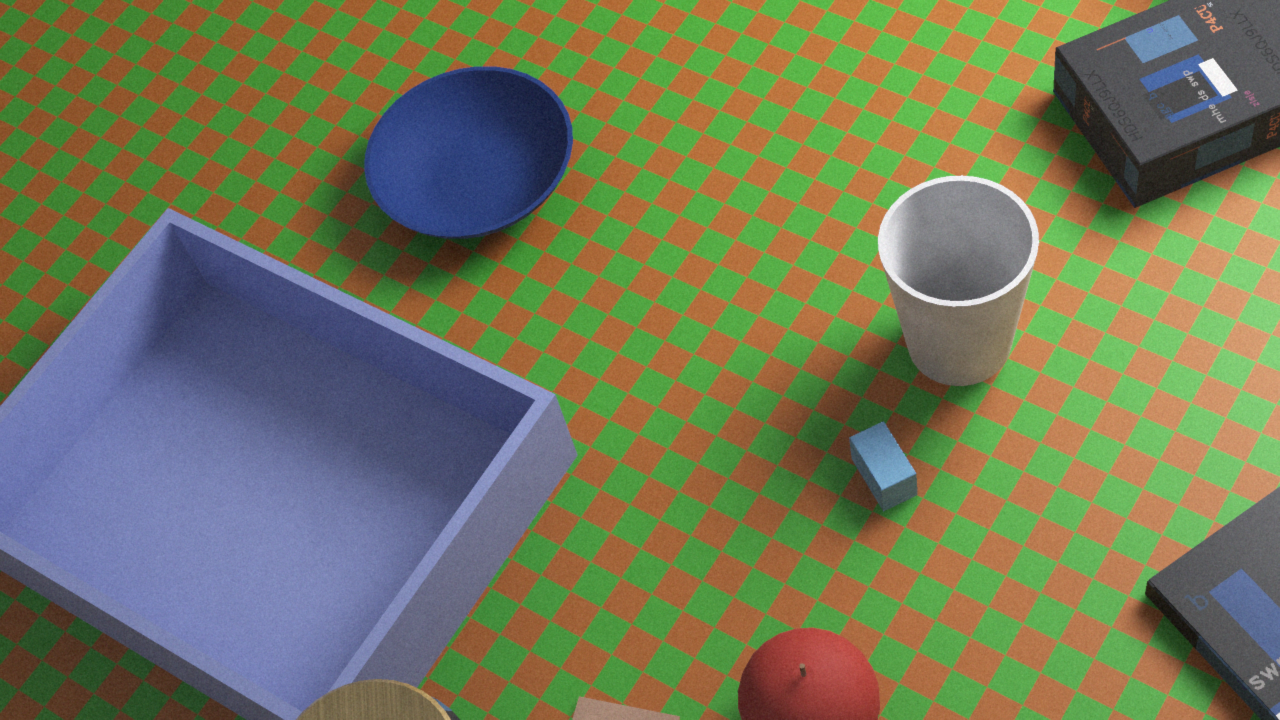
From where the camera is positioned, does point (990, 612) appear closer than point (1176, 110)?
Yes

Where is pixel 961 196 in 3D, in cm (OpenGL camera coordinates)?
(16.3, 8.3, -97.2)

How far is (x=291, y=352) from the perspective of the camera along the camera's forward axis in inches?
42.62

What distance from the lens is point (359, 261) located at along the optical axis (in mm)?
1113

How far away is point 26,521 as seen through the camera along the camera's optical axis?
3.445 feet

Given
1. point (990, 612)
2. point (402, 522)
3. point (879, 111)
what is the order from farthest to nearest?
point (879, 111) > point (402, 522) > point (990, 612)

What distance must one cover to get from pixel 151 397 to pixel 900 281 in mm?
431

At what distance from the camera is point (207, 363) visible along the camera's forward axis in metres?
1.087

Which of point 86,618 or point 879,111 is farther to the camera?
point 879,111

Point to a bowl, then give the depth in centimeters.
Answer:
[469,152], 113.8 centimeters

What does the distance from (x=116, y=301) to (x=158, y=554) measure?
14.2 centimetres

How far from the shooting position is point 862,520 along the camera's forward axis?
97.9 centimetres

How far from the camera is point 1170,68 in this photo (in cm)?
104.8

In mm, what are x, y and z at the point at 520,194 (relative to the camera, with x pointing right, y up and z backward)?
(-69, 96, -1116)

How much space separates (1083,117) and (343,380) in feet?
1.436

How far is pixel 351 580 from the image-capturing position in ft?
3.285

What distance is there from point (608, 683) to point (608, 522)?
0.089 metres

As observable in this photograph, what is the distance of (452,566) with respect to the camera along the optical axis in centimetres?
94.6
